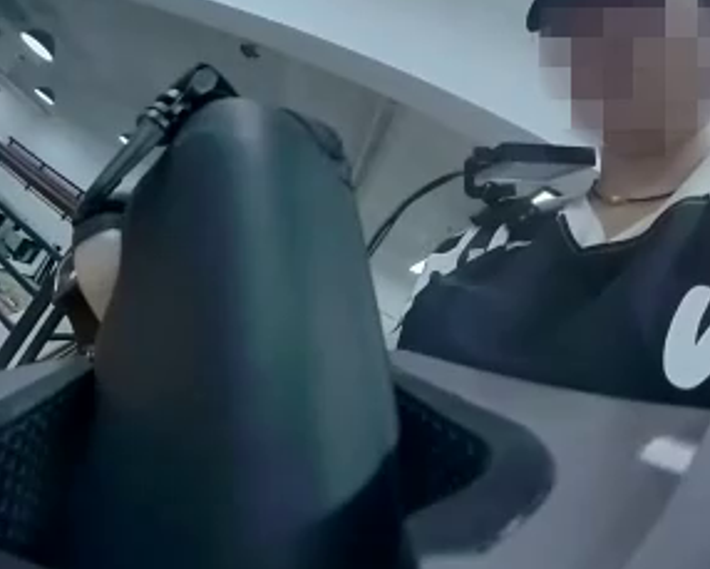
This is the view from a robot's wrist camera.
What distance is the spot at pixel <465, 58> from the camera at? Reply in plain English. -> Maybe 1.56 m.
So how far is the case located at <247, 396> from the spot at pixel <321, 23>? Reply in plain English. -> Roughly 1.88 m.
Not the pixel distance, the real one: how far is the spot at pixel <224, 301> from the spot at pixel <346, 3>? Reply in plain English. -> Best guess: 1.99 m.
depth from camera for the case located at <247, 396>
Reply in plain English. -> The camera is 0.08 m from the case located at <247, 396>.
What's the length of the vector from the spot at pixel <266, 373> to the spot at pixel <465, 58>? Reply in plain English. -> I get 1.88 m.
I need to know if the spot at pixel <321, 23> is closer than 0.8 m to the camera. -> no
